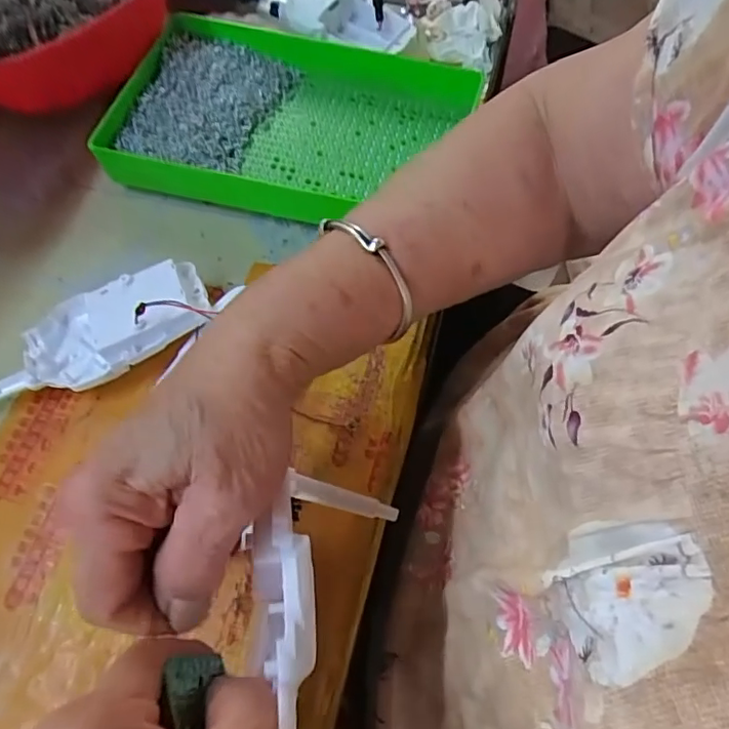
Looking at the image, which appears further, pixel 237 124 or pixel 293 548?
pixel 237 124

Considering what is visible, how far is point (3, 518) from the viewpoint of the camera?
12.80 inches

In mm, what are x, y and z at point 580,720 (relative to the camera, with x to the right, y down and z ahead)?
(70, 115, 174)

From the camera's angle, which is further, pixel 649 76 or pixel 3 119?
pixel 3 119

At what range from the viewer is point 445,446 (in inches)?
13.27

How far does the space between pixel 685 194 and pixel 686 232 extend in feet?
0.078

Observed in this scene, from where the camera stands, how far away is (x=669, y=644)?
0.152m

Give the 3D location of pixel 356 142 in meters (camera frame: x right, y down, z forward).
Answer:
(-0.004, -0.164, 0.437)

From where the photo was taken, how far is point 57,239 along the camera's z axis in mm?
423

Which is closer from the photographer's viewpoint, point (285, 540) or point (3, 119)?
point (285, 540)

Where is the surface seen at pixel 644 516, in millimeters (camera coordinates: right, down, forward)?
(92, 50, 179)

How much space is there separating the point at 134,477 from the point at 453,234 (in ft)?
0.565

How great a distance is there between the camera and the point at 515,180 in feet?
0.936

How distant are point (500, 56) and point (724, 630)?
474mm

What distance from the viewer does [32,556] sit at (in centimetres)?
31.5

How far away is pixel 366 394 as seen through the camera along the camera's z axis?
35.1cm

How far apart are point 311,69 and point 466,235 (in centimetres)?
26.4

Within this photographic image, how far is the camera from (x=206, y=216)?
0.419 meters

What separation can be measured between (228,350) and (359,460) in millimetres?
133

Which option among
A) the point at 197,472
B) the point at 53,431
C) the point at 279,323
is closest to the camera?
the point at 197,472

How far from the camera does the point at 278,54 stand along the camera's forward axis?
46.1 cm

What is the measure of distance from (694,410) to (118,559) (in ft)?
0.648

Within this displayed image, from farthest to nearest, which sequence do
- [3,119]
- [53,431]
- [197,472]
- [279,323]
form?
[3,119] → [53,431] → [279,323] → [197,472]
